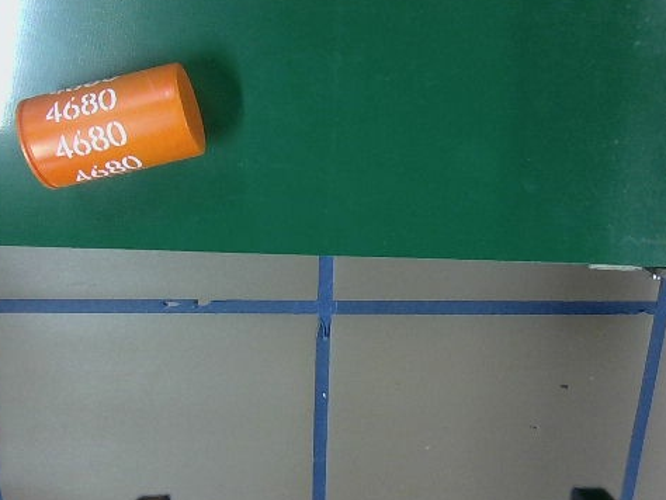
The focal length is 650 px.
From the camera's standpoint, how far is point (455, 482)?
0.495 metres

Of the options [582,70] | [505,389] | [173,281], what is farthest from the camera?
[505,389]

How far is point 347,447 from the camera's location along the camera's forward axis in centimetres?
48.3

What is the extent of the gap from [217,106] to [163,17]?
50 mm

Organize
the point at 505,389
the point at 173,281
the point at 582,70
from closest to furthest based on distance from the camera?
1. the point at 582,70
2. the point at 173,281
3. the point at 505,389

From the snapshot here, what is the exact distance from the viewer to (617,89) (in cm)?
34.9

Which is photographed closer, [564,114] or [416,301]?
[564,114]

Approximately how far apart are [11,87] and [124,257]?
0.135m

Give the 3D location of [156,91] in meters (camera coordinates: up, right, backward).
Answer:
(0.074, -0.083, -0.308)

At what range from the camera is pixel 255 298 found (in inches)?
17.64

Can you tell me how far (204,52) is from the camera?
33.8 centimetres

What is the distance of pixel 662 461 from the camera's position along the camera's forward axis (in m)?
0.497

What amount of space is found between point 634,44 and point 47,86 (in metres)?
0.305

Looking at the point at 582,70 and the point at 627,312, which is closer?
the point at 582,70

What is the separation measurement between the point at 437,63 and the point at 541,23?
56 mm

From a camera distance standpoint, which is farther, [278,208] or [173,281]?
[173,281]

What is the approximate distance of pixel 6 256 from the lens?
0.433 m

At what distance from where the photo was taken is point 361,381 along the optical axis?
1.537 ft

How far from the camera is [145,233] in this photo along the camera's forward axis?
0.357 m

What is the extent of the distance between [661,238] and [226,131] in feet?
0.810

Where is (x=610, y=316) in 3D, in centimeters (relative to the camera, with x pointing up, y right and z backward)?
(-4.7, 19.5, -46.2)

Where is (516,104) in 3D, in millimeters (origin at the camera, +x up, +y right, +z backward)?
(76, 96, -349)

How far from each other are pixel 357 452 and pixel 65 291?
0.787 ft
